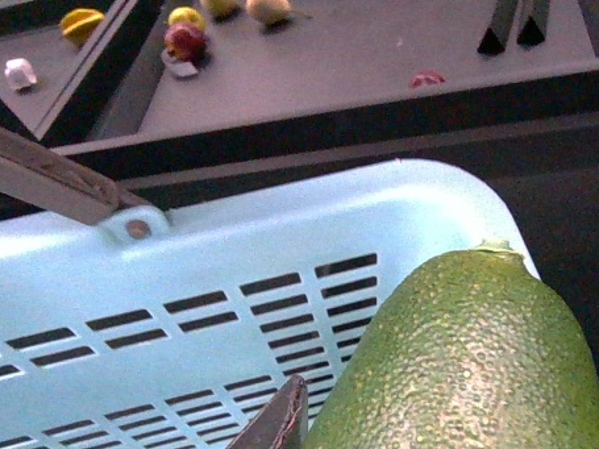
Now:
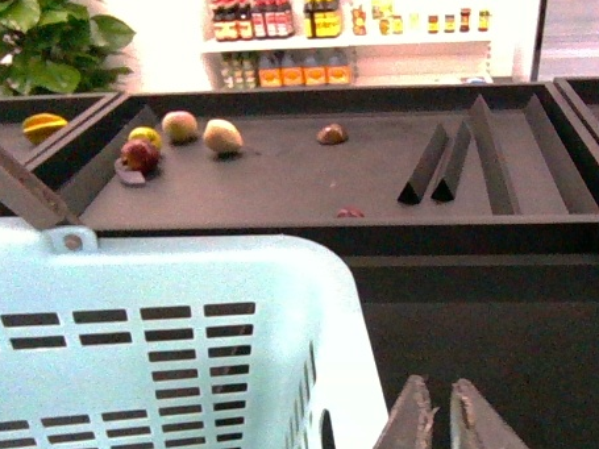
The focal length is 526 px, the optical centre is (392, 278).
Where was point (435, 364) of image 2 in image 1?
[548, 248]
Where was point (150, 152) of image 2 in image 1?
[195, 36]
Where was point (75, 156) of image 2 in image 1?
[121, 54]
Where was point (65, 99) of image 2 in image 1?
out of view
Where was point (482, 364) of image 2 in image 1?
out of view
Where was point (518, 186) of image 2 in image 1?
out of view
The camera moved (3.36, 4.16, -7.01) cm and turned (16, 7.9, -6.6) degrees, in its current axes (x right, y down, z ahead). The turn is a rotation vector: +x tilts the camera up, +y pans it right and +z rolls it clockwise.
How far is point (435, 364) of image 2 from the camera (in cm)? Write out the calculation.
In image 1: (548, 248)
Lens distortion: small
Corrected for the turn = (548, 248) rotated by (-16, -7.9, 6.6) degrees = (468, 410)
Shift in y = 410 - 364 = 46 px
Pixels from centre = 410 - 278 = 132 px
Depth = (focal length × move down - pixels from centre × move ahead) / shift = (526 × 4.16 - 132 × (-7.01)) / 46 = (2188.16 - (-925.32)) / 46 = 3113.48 / 46 = 67.7 cm
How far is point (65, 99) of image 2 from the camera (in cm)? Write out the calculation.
In image 1: out of view, so can't triangulate
Depth ≈ 147.3 cm
